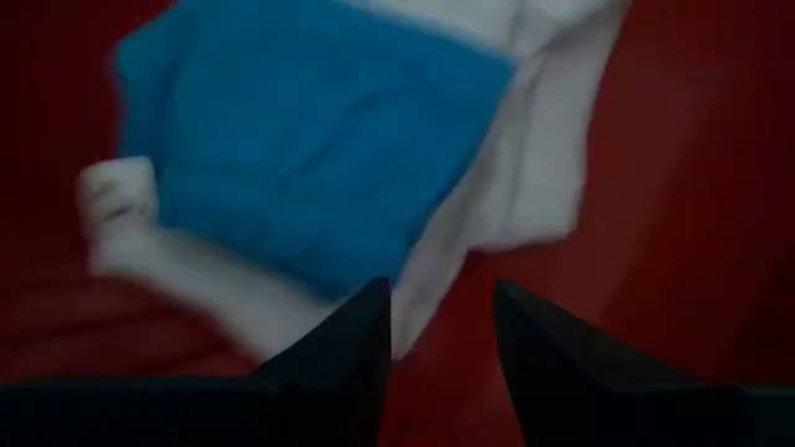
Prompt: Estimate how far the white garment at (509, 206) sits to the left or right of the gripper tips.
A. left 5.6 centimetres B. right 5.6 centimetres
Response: B.

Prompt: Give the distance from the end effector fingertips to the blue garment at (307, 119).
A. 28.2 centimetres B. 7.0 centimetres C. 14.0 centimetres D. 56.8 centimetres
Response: C.

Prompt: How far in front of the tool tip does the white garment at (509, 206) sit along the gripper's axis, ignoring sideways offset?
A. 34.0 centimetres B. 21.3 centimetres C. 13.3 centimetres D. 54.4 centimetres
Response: C.

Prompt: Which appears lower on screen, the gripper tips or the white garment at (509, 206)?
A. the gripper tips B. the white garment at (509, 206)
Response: A.

